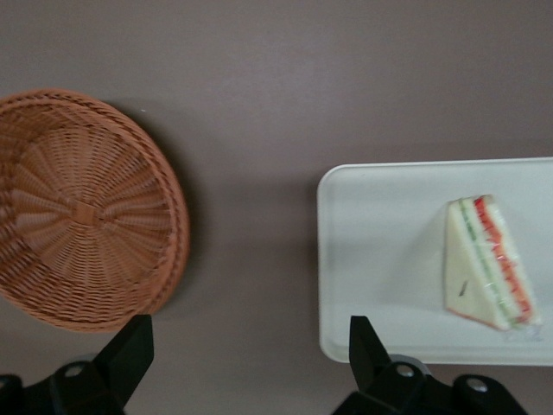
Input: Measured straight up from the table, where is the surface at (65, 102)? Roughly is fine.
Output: 6 cm
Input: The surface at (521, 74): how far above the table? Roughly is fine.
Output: 0 cm
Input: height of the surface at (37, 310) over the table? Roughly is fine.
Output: 5 cm
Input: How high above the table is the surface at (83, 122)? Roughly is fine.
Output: 2 cm
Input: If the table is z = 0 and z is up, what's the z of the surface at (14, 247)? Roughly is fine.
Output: 2 cm
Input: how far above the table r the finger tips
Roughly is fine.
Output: 26 cm
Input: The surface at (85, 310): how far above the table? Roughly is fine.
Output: 4 cm
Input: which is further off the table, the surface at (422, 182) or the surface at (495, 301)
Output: The surface at (495, 301)
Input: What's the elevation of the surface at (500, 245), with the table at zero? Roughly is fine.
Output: 5 cm
